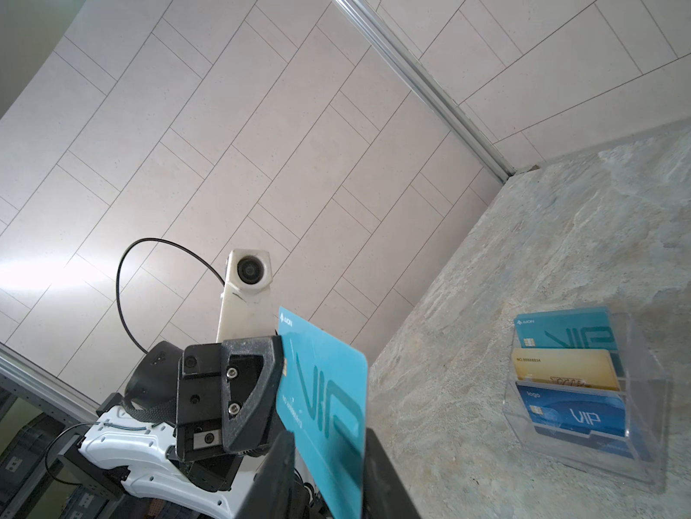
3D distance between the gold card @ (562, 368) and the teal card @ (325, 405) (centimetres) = 29.8
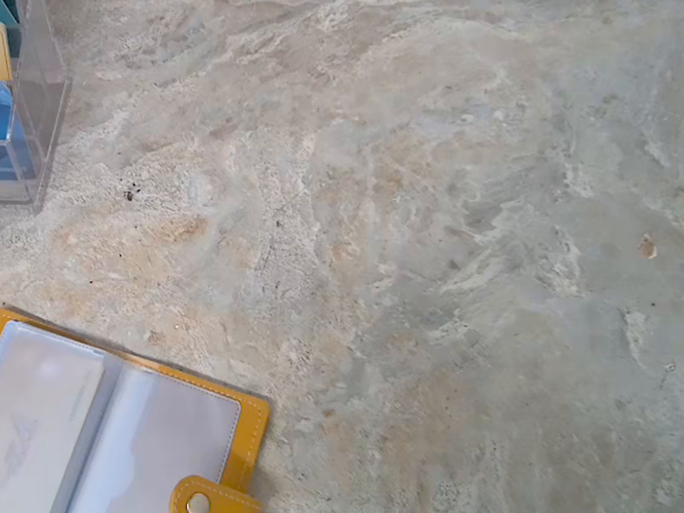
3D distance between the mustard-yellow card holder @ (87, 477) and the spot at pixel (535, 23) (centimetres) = 34.2
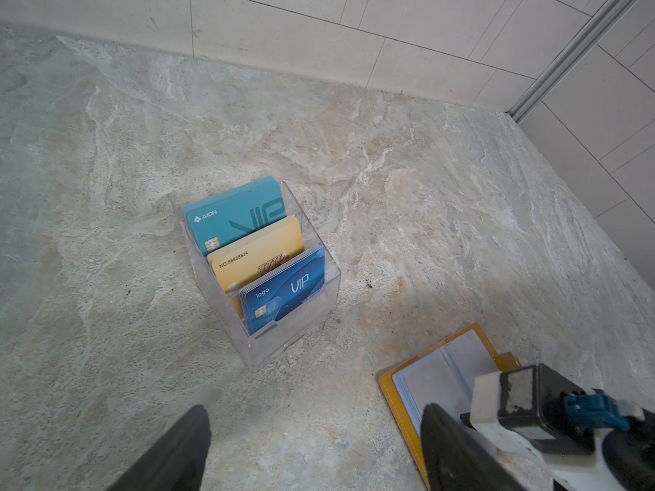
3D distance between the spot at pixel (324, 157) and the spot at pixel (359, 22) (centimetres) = 26.1
